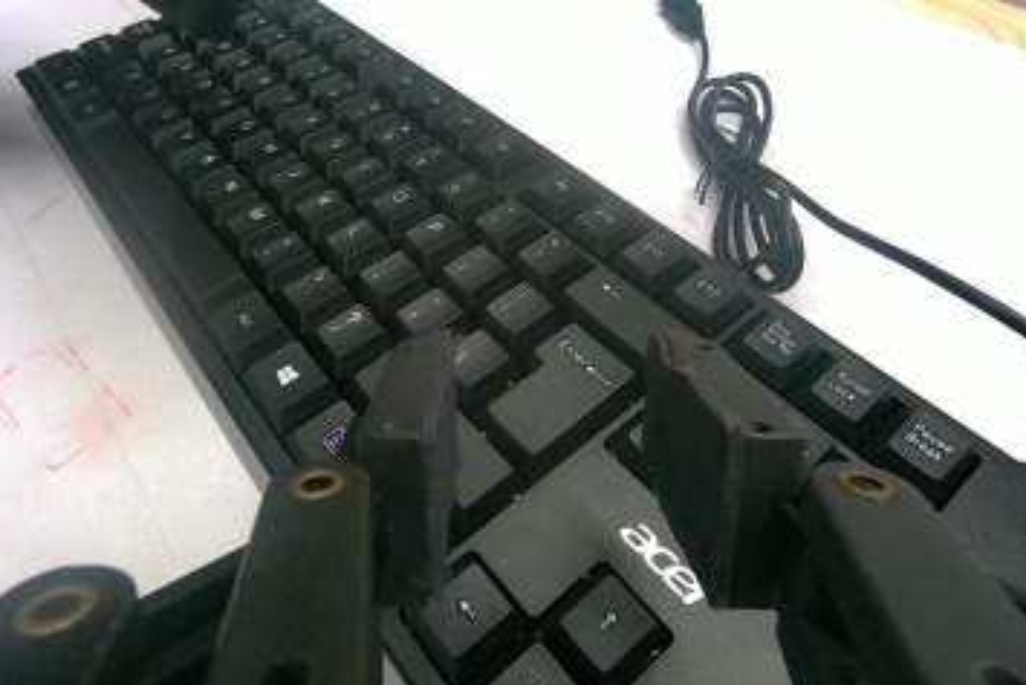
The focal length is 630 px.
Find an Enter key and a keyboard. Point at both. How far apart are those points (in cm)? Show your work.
Enter key: at (579, 388), depth ≈ 14.8 cm
Keyboard: at (342, 215), depth ≈ 19.1 cm
Offset across the image ≈ 8.3 cm
Depth offset = 19.1 - 14.8 = 4.3 cm
Distance = √(offset across the image² + depth offset²) = √(8.3² + 4.3²) = 9.3 cm
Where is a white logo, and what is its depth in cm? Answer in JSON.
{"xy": [640, 539], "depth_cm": 13.0}
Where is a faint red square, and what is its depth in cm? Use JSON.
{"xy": [44, 397], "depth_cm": 17.7}
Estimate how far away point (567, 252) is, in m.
0.175
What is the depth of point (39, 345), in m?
0.189
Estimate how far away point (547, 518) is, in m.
0.133
